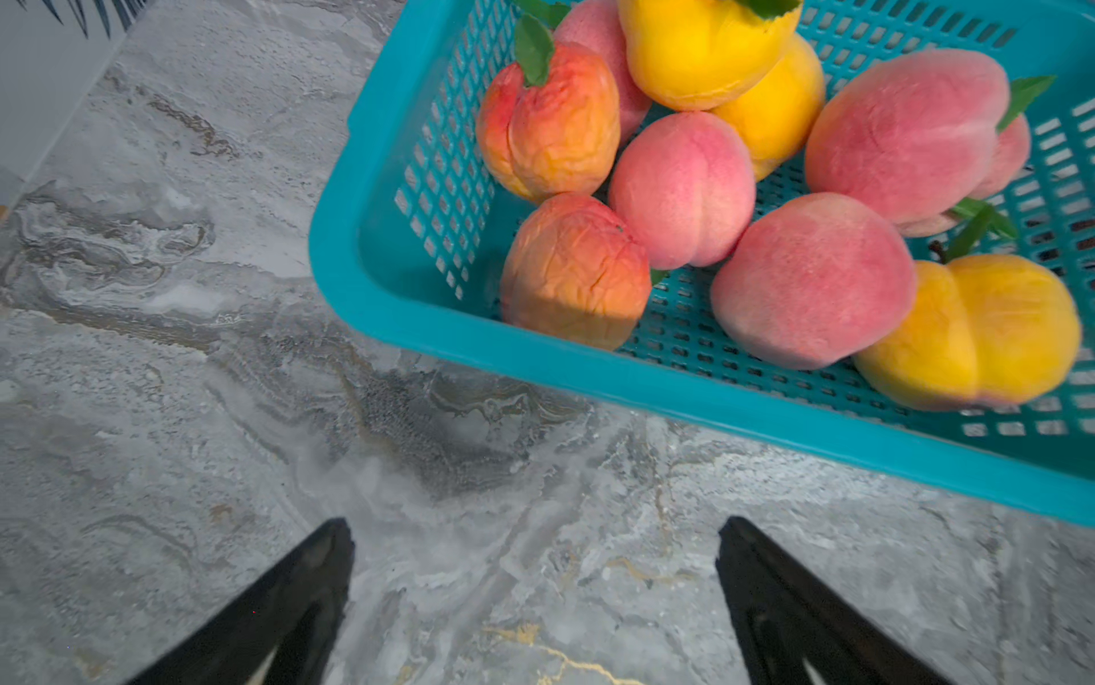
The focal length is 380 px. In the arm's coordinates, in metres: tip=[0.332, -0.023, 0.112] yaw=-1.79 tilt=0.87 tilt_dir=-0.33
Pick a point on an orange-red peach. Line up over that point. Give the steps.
Orange-red peach: at (575, 274)
Spot straight below the gripper: (514, 518)
Gap right in the image ≈ 0.019 m
Gap up in the image ≈ 0.088 m
Image right, in the arm's axes = (cos(yaw), sin(yaw)) = (cos(-1.79), sin(-1.79)) = (-0.217, -0.976)
Image up, in the arm's axes = (-sin(yaw), cos(yaw)) = (0.976, -0.217)
Move = gap right × image right + gap up × image up = 0.019 × (-0.217, -0.976) + 0.088 × (0.976, -0.217) = (0.082, -0.038) m
Target = tip + move = (0.332, -0.023) + (0.082, -0.038) = (0.414, -0.061) m
Length of the move = √(0.082² + (-0.038)²) = 0.090 m
Already lined up (within 0.02 m)? 0.090 ≥ 0.02, so no
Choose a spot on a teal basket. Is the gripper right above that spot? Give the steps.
Teal basket: at (416, 222)
Spot straight below the gripper: (514, 518)
Gap right in the image ≈ -0.046 m
Gap up in the image ≈ 0.106 m
Image right, in the arm's axes = (cos(yaw), sin(yaw)) = (cos(-1.79), sin(-1.79)) = (-0.217, -0.976)
Image up, in the arm's axes = (-sin(yaw), cos(yaw)) = (0.976, -0.217)
Move = gap right × image right + gap up × image up = -0.046 × (-0.217, -0.976) + 0.106 × (0.976, -0.217) = (0.113, 0.022) m
Target = tip + move = (0.332, -0.023) + (0.113, 0.022) = (0.445, -0.001) m
Length of the move = √(0.113² + 0.022²) = 0.115 m
Lined up (within 0.02 m)? 0.115 ≥ 0.02, so no
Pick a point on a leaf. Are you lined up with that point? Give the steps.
Leaf: at (534, 46)
Spot straight below the gripper: (514, 518)
Gap right in the image ≈ -0.001 m
Gap up in the image ≈ 0.180 m
Image right, in the arm's axes = (cos(yaw), sin(yaw)) = (cos(-1.79), sin(-1.79)) = (-0.217, -0.976)
Image up, in the arm's axes = (-sin(yaw), cos(yaw)) = (0.976, -0.217)
Move = gap right × image right + gap up × image up = -0.001 × (-0.217, -0.976) + 0.180 × (0.976, -0.217) = (0.176, -0.038) m
Target = tip + move = (0.332, -0.023) + (0.176, -0.038) = (0.508, -0.061) m
Length of the move = √(0.176² + (-0.038)²) = 0.180 m
Lined up (within 0.02 m)? 0.180 ≥ 0.02, so no
